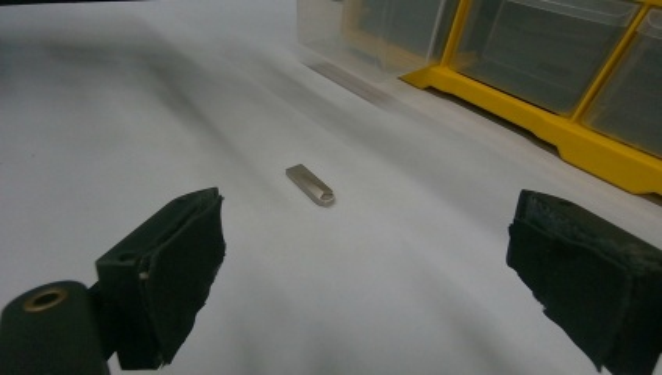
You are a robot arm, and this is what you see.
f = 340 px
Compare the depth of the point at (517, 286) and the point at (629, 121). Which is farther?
point at (629, 121)
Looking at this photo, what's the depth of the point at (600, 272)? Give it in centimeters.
6.6
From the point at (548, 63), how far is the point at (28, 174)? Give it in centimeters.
35.6
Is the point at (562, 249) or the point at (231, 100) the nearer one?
point at (562, 249)
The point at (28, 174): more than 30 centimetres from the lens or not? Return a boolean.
false
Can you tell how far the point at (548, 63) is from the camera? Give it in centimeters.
25.6
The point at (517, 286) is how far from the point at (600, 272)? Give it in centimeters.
11.3
